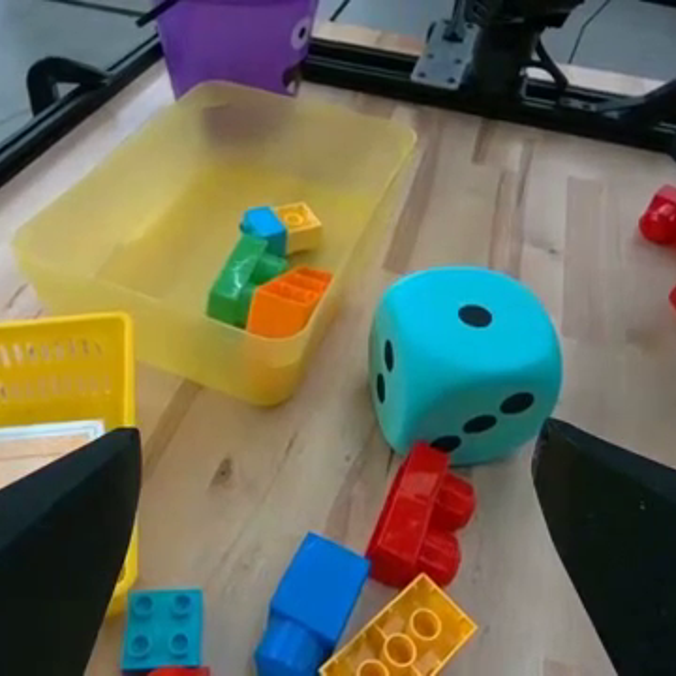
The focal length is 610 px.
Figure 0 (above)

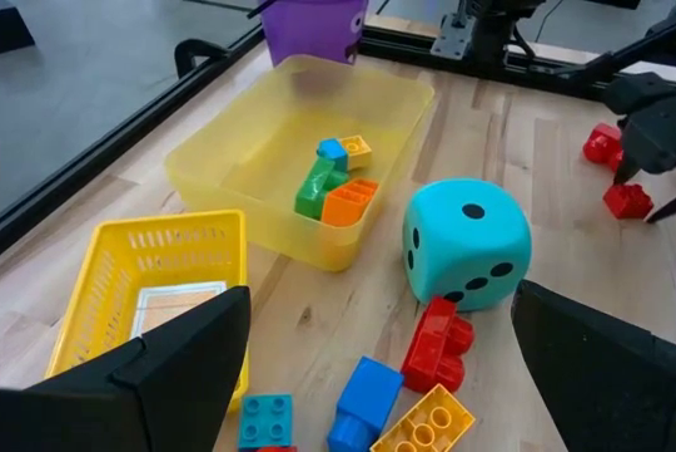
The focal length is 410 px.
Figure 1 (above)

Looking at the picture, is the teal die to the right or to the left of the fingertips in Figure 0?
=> right
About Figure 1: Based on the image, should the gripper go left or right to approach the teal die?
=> right
